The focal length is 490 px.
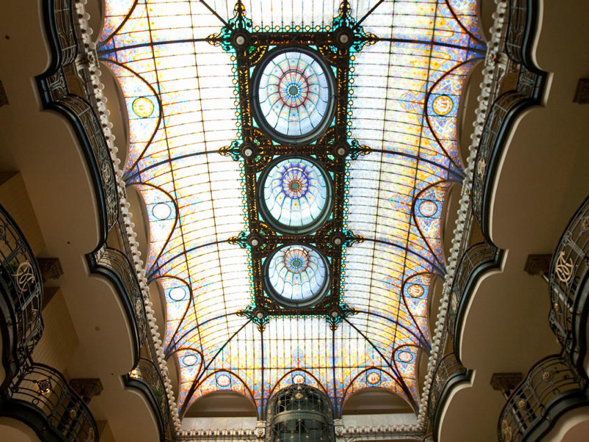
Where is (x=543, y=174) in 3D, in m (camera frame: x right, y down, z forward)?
(6.31, -1.18, 12.25)

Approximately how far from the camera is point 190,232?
19.6 m

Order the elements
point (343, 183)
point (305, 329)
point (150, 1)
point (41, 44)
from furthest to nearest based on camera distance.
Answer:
1. point (305, 329)
2. point (343, 183)
3. point (150, 1)
4. point (41, 44)

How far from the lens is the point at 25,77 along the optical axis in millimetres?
10682

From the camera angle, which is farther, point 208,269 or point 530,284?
point 208,269

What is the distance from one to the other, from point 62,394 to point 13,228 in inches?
194

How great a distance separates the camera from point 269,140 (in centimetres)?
1754

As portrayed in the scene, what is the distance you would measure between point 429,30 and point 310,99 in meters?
4.50

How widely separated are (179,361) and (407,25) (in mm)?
17075

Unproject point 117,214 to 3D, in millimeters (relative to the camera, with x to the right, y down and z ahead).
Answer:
(-5164, -192, 14267)

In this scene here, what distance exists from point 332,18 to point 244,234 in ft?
29.5

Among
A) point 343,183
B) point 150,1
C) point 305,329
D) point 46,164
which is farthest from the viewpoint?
point 305,329

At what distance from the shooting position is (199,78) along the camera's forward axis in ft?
52.8

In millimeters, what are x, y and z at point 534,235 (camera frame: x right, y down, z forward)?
(6656, 392, 13381)

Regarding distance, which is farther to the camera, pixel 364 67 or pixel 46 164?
pixel 364 67

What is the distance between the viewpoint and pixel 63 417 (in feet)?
43.6

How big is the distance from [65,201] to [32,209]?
0.98 m

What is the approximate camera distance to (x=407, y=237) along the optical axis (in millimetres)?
19509

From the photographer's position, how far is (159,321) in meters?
20.5

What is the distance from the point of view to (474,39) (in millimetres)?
14420

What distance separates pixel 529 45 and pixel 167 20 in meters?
10.2

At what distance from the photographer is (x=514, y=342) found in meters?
15.5

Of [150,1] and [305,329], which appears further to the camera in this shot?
[305,329]
